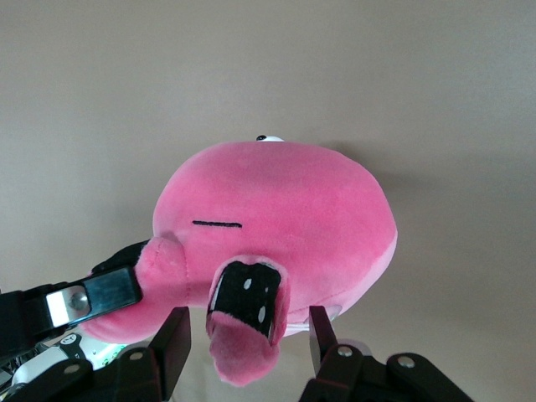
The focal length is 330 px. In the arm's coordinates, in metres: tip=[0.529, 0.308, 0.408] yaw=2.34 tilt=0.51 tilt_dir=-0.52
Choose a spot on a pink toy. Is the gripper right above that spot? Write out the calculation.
Pink toy: pixel (272, 229)
Spot straight below the gripper: (248, 320)
Error right in the picture ≈ 0.000 m
Error up in the picture ≈ 0.040 m
Picture right, in the arm's axes = (cos(yaw), sin(yaw)) = (cos(2.34), sin(2.34)) = (-0.696, 0.718)
Picture up, in the arm's axes = (-sin(yaw), cos(yaw)) = (-0.718, -0.696)
Move = error right · picture right + error up · picture up = 0.000 · (-0.696, 0.718) + 0.040 · (-0.718, -0.696) = (-0.029, -0.028) m
Goal = tip + move = (0.529, 0.308) + (-0.029, -0.028) = (0.500, 0.280) m
Length of the move = √((-0.029)² + (-0.028)²) = 0.040 m
Lined up (within 0.02 m)? 0.040 ≥ 0.02, so no
